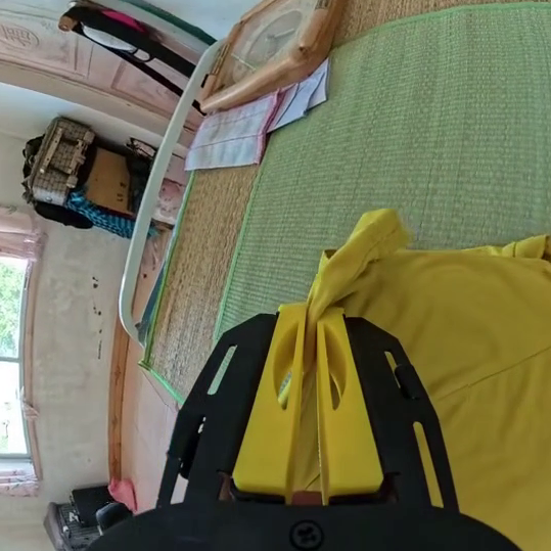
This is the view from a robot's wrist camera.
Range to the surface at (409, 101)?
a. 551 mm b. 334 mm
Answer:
b.
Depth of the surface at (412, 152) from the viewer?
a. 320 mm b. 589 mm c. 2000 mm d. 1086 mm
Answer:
a.
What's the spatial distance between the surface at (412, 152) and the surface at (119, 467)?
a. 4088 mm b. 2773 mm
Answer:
a.
